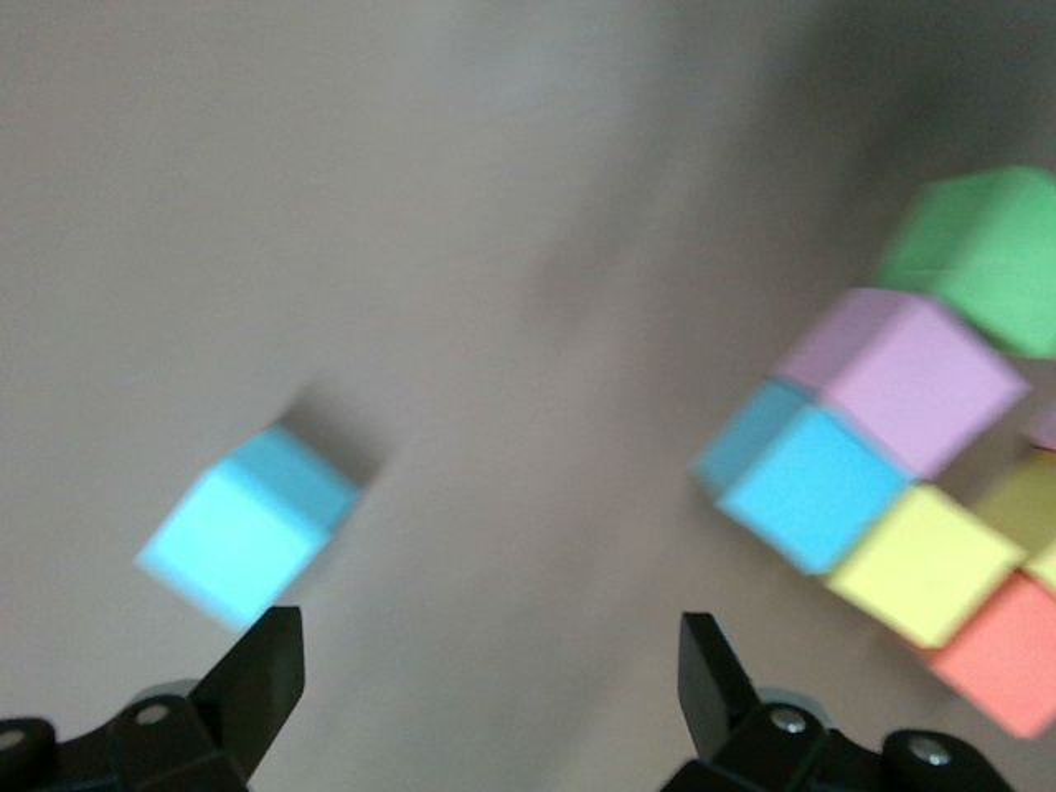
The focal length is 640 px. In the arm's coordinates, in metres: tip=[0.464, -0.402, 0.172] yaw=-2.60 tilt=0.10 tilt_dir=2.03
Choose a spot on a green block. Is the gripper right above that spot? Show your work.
Green block: at (974, 246)
Where the gripper would land: (516, 456)
Gap right in the image ≈ 0.196 m
Gap up in the image ≈ 0.103 m
Image right, in the arm's axes = (cos(yaw), sin(yaw)) = (cos(-2.60), sin(-2.60)) = (-0.857, -0.516)
Image up, in the arm's axes = (-sin(yaw), cos(yaw)) = (0.516, -0.857)
Move = gap right × image right + gap up × image up = 0.196 × (-0.857, -0.516) + 0.103 × (0.516, -0.857) = (-0.115, -0.189) m
Target = tip + move = (0.464, -0.402) + (-0.115, -0.189) = (0.349, -0.591) m
Length of the move = √((-0.115)² + (-0.189)²) = 0.221 m
Lined up (within 0.02 m)? 0.221 ≥ 0.02, so no
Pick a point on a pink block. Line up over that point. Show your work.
Pink block: at (888, 358)
Where the gripper would land: (516, 456)
Gap right in the image ≈ 0.163 m
Gap up in the image ≈ 0.056 m
Image right, in the arm's axes = (cos(yaw), sin(yaw)) = (cos(-2.60), sin(-2.60)) = (-0.857, -0.516)
Image up, in the arm's axes = (-sin(yaw), cos(yaw)) = (0.516, -0.857)
Move = gap right × image right + gap up × image up = 0.163 × (-0.857, -0.516) + 0.056 × (0.516, -0.857) = (-0.111, -0.132) m
Target = tip + move = (0.464, -0.402) + (-0.111, -0.132) = (0.353, -0.534) m
Length of the move = √((-0.111)² + (-0.132)²) = 0.172 m
Lined up to begin with (within 0.02 m)? 0.172 ≥ 0.02, so no
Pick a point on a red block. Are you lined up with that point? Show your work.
Red block: at (999, 660)
Where the gripper would land: (516, 456)
Gap right in the image ≈ 0.232 m
Gap up in the image ≈ -0.093 m
Image right, in the arm's axes = (cos(yaw), sin(yaw)) = (cos(-2.60), sin(-2.60)) = (-0.857, -0.516)
Image up, in the arm's axes = (-sin(yaw), cos(yaw)) = (0.516, -0.857)
Move = gap right × image right + gap up × image up = 0.232 × (-0.857, -0.516) + (-0.093) × (0.516, -0.857) = (-0.247, -0.040) m
Target = tip + move = (0.464, -0.402) + (-0.247, -0.040) = (0.217, -0.442) m
Length of the move = √((-0.247)² + (-0.040)²) = 0.250 m
Lined up (within 0.02 m)? 0.250 ≥ 0.02, so no
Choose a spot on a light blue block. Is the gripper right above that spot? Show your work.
Light blue block: at (258, 515)
Where the gripper would land: (516, 456)
Gap right in the image ≈ -0.114 m
Gap up in the image ≈ -0.009 m
Image right, in the arm's axes = (cos(yaw), sin(yaw)) = (cos(-2.60), sin(-2.60)) = (-0.857, -0.516)
Image up, in the arm's axes = (-sin(yaw), cos(yaw)) = (0.516, -0.857)
Move = gap right × image right + gap up × image up = -0.114 × (-0.857, -0.516) + (-0.009) × (0.516, -0.857) = (0.093, 0.067) m
Target = tip + move = (0.464, -0.402) + (0.093, 0.067) = (0.557, -0.335) m
Length of the move = √(0.093² + 0.067²) = 0.115 m
Lined up (within 0.02 m)? 0.115 ≥ 0.02, so no
